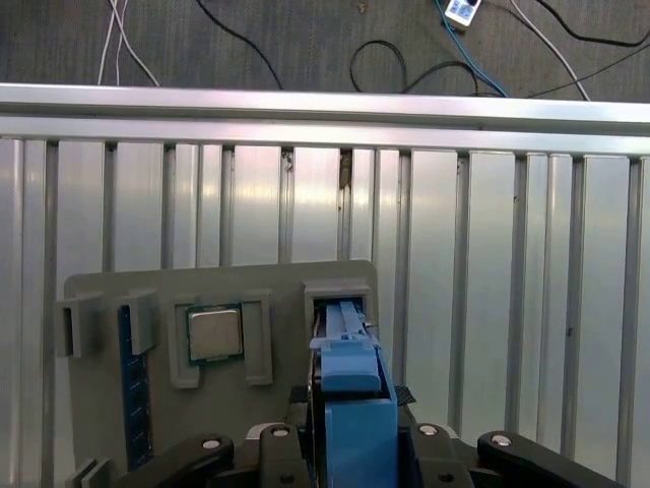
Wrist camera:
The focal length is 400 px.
Tell me the distance from the viewpoint to the small square silver chip seen at [215, 333]. Use centimeters.
=> 25 cm
Tell me the distance from the viewpoint to the thin blue memory stick seen at [127, 386]. Use centimeters.
=> 24 cm
Tell me the distance from the viewpoint to the spot at [246, 242]. Use centimeters.
=> 27 cm
Tell me the distance from the viewpoint to the spot at [196, 336]. Use centimeters.
=> 25 cm
Tell me the distance from the viewpoint to the spot at [111, 20]. Use centimeters.
=> 110 cm
Tell me the distance from the viewpoint to the spot at [607, 18]. Use centimeters.
=> 112 cm
Quick one: depth of the spot at [476, 192]? Use centimeters.
=> 27 cm
Tell me how far into the scene the spot at [504, 188] sits, measured from the camera. Use centimeters.
=> 28 cm
